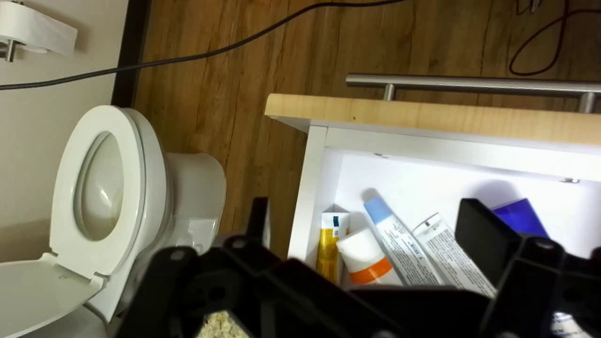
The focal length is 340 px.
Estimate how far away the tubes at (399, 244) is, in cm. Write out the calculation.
Actual size ~ 2.5 cm
Edges: (388, 252), (413, 236)
Size in pixels = sqrt((413 - 388)**2 + (252 - 236)**2) = 30 px
Depth = focal length * actual size / size in pixels = 340 * 2.5 / 30 = 28.3 cm
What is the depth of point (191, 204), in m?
1.165
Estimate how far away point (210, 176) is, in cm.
123.9
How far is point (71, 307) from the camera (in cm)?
77.7
